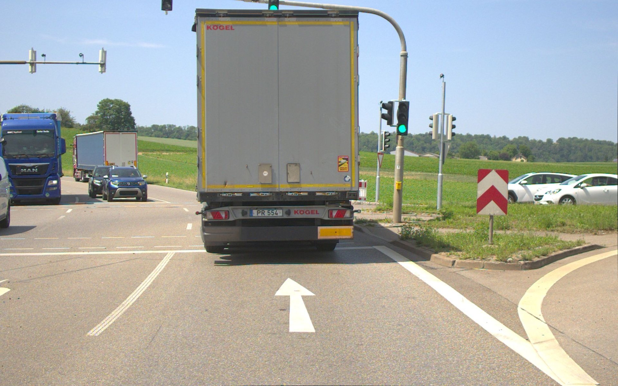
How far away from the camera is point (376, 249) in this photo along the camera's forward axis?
2047 centimetres

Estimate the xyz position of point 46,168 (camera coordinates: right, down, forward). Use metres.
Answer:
(-11.07, -0.88, 46.95)

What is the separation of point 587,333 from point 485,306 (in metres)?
2.02

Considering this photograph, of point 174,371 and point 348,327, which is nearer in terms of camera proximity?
point 174,371

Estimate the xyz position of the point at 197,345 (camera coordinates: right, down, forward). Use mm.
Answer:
(-961, 1369, 9717)

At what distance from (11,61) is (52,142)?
7.63 meters

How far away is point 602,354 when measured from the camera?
9.49 m

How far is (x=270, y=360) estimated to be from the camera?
892 centimetres

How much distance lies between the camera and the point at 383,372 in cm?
841

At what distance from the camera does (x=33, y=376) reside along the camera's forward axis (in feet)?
26.7

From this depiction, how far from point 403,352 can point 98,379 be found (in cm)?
278

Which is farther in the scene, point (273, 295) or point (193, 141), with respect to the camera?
point (193, 141)

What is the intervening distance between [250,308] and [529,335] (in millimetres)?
3231

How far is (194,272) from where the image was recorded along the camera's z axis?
633 inches

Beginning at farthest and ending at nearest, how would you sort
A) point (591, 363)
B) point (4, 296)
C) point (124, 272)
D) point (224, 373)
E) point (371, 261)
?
point (371, 261)
point (124, 272)
point (4, 296)
point (591, 363)
point (224, 373)

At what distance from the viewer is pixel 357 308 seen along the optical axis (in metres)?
12.3

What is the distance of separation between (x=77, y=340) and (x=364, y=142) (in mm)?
7971

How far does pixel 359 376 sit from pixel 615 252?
12598 mm

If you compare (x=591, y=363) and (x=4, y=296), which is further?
(x=4, y=296)

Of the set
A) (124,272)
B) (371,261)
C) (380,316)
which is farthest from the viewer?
(371,261)

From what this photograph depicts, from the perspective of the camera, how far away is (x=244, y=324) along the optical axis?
36.1 feet

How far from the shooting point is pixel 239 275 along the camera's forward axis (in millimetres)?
15888

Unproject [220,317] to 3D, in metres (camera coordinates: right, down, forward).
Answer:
(-0.91, 1.34, 11.58)
